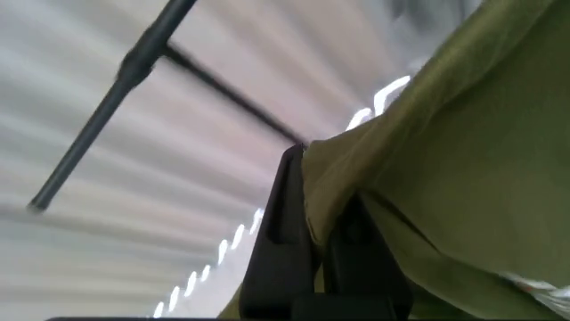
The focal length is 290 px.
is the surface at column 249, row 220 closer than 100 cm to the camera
No.

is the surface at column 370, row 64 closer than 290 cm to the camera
Yes.

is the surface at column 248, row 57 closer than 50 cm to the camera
No.

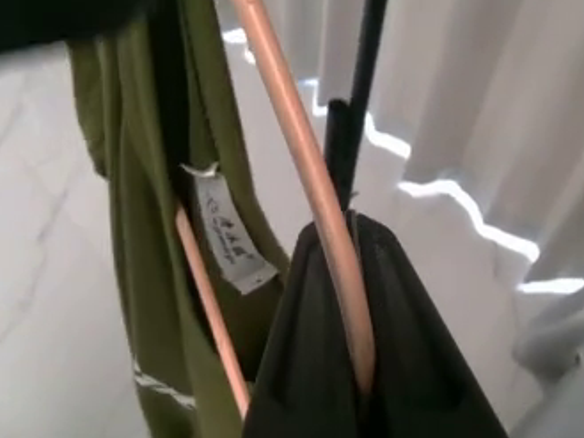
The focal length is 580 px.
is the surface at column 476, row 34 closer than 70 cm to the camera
No.

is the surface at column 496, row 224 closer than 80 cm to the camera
No.

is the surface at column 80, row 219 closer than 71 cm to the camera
No.

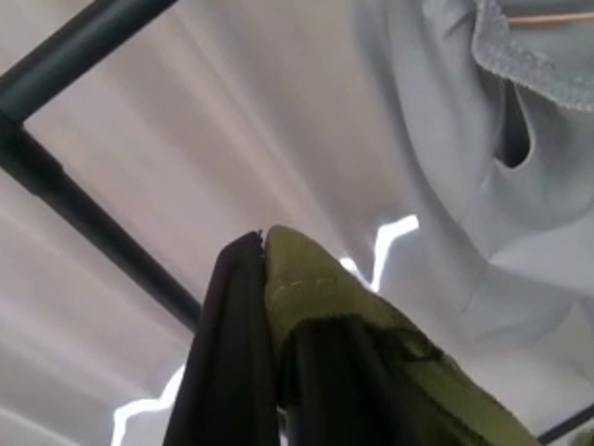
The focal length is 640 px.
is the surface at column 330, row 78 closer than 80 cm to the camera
No.

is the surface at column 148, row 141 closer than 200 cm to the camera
Yes.

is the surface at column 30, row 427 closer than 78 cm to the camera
No.

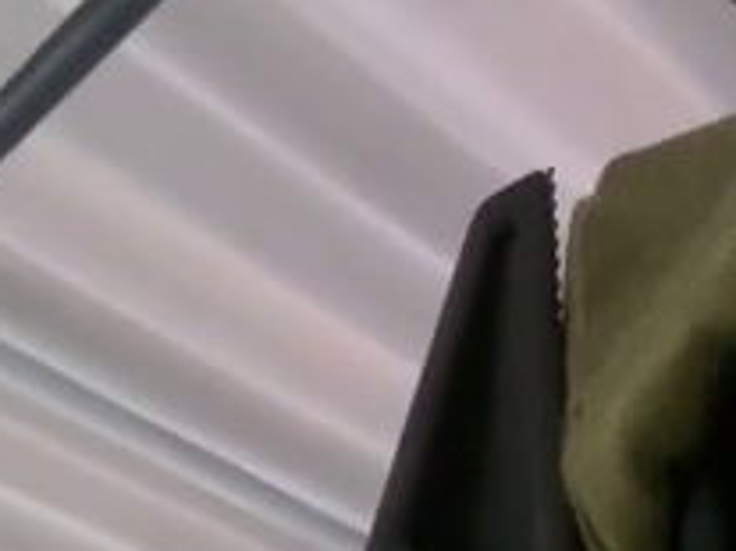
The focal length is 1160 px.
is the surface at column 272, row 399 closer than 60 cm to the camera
No.

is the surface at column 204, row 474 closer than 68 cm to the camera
No.

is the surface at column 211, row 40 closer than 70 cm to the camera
No.

